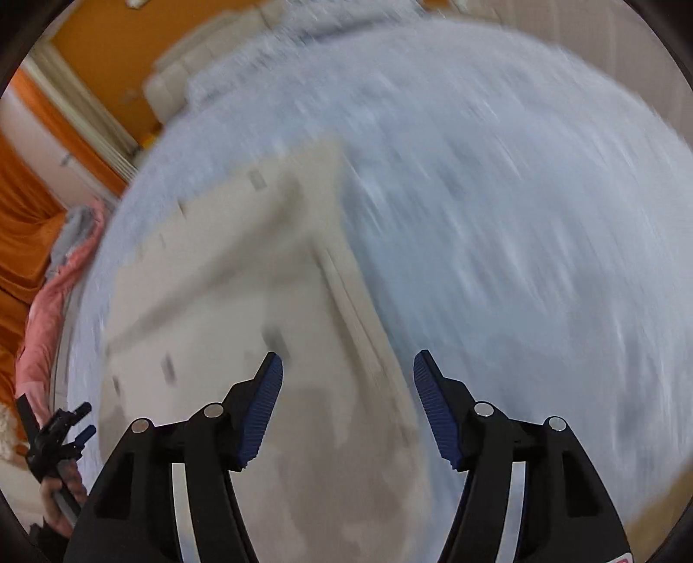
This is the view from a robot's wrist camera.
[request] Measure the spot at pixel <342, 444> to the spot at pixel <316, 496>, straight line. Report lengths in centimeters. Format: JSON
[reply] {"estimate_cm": 5.0}
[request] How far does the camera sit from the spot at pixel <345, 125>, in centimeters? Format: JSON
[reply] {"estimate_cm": 35.0}
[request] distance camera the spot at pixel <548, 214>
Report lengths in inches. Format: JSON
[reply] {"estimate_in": 7.4}
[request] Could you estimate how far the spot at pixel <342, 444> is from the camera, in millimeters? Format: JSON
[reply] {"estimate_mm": 172}
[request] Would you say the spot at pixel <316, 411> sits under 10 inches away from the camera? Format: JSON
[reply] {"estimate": true}
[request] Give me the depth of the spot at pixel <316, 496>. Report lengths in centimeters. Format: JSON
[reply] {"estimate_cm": 15.9}
